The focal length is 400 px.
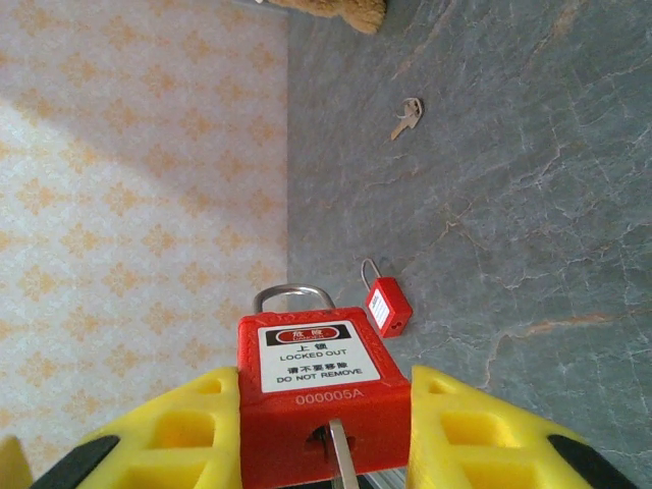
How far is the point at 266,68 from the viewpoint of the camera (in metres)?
0.777

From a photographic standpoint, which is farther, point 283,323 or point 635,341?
point 635,341

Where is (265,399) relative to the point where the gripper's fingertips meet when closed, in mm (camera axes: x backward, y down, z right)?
(16, -4, -13)

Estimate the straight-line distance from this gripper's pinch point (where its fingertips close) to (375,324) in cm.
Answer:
30.8

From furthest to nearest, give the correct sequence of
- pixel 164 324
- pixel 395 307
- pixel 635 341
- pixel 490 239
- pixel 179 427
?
1. pixel 164 324
2. pixel 395 307
3. pixel 490 239
4. pixel 635 341
5. pixel 179 427

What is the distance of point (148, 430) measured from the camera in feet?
0.215

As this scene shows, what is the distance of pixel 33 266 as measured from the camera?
2.091 feet

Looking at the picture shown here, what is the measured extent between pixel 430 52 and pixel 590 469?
0.344m

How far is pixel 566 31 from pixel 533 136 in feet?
0.192

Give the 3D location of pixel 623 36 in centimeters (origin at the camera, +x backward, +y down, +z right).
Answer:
(-19.5, -10.1, 14.5)

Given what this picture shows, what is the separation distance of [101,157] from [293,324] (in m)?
0.700

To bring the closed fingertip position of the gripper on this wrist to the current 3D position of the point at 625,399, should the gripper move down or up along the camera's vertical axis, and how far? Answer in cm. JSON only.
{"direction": "down", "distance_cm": 4.4}

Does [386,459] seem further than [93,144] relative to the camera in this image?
No

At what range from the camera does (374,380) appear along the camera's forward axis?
0.085 metres

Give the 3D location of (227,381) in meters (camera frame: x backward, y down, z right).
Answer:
(-0.083, 0.029, -0.021)

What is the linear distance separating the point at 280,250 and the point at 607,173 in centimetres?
64.5

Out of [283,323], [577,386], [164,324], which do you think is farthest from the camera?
[164,324]

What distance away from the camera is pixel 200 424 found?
7.2 centimetres

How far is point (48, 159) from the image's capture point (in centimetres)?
64.2

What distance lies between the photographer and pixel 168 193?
0.716 m

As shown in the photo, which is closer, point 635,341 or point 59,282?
point 635,341

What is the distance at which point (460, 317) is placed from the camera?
30.5 cm

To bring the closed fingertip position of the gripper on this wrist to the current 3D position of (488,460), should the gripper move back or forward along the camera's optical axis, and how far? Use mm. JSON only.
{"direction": "back", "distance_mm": 35}

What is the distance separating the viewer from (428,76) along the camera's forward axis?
1.110 feet

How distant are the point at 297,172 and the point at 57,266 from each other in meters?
0.426

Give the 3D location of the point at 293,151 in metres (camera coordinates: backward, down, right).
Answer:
(-0.683, -0.154, -0.062)

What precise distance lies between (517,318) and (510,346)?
0.021 metres
